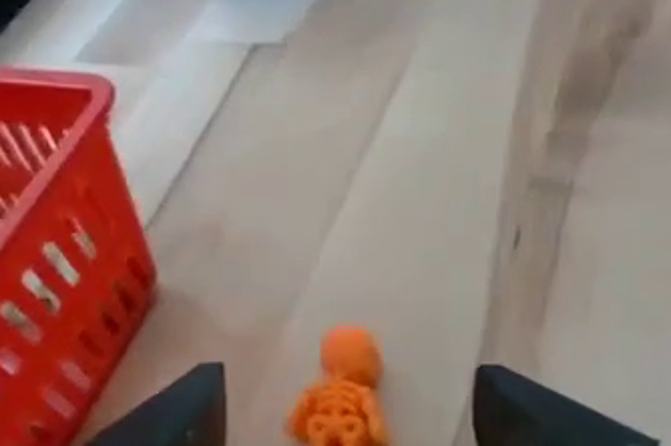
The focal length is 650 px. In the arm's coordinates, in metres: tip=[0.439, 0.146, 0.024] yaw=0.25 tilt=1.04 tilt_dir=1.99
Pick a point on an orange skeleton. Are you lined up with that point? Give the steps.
Orange skeleton: pixel (336, 428)
Spot straight below the gripper: (372, 437)
Gap right in the image: about -0.007 m
Gap up in the image: about 0.003 m
Image right, in the arm's axes = (cos(yaw), sin(yaw)) = (cos(0.25), sin(0.25)) = (0.969, 0.247)
Image up, in the arm's axes = (-sin(yaw), cos(yaw)) = (-0.247, 0.969)
Move = gap right * image right + gap up * image up = -0.007 * (0.969, 0.247) + 0.003 * (-0.247, 0.969) = (-0.008, 0.001) m
New position = tip + move = (0.439, 0.146) + (-0.008, 0.001) = (0.431, 0.147) m
Length of the move = sqrt((-0.008)^2 + 0.001^2) = 0.008 m
Lined up (within 0.02 m)? 0.008 < 0.02, so yes
